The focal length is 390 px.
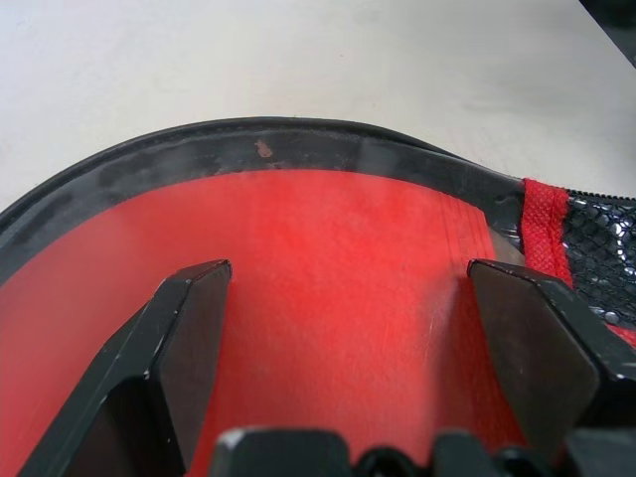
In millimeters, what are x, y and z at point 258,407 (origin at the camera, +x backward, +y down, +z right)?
(-88, 37, -13)

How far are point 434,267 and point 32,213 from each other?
121 mm

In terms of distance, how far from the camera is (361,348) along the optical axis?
9.7cm

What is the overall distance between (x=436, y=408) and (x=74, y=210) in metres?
0.119

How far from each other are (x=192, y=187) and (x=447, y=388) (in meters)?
0.095

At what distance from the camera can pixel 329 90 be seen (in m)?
0.173

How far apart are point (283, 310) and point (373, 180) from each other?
0.163 feet

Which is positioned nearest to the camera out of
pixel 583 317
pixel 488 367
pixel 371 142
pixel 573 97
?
pixel 583 317

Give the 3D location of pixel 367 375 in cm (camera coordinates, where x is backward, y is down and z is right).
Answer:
(-9.3, 3.1, 1.2)

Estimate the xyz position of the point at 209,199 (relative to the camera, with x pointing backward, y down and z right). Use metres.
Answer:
(-0.126, -0.014, -0.035)

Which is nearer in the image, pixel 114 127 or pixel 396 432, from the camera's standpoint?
pixel 396 432

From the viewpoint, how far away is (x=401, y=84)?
176 mm

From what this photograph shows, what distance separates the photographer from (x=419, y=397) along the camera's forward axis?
0.090m

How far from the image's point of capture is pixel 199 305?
81 mm

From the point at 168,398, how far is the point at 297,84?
15.0cm

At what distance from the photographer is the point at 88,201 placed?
12.4 cm

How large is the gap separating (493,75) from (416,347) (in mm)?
145

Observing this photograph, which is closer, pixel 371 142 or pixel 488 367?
pixel 488 367

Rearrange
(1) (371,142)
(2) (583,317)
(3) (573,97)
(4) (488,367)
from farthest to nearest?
(3) (573,97) > (1) (371,142) > (4) (488,367) > (2) (583,317)

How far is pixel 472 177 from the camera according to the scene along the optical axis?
0.119 m

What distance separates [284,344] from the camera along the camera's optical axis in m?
0.098

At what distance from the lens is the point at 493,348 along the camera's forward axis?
0.091 meters

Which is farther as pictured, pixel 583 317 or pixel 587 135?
pixel 587 135
